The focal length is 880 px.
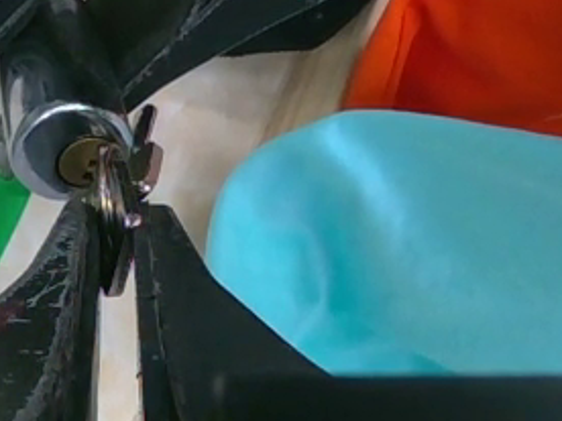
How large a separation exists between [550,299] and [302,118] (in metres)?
0.172

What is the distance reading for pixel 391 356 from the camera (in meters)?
0.475

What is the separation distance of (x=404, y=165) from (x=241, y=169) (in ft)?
0.250

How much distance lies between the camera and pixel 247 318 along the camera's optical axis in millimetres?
98

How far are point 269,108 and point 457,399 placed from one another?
1.506ft

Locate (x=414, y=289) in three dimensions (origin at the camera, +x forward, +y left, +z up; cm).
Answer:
(39.0, -5.4, -3.2)

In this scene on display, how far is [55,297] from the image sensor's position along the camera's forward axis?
10.1 centimetres

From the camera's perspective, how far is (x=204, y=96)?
1.523ft

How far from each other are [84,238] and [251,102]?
36.5cm

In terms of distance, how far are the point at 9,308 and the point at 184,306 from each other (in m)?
0.020

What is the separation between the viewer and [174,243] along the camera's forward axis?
0.411 feet

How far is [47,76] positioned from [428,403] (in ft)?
0.399

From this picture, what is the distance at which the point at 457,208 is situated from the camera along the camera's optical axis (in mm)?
365

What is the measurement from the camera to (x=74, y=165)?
0.476ft

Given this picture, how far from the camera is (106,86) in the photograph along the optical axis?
15.0 cm

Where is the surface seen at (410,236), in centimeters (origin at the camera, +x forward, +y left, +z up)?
(38.3, -5.2, -1.0)

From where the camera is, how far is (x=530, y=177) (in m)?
0.335

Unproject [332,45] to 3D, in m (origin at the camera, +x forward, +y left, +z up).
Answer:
(0.475, -0.027, 0.089)
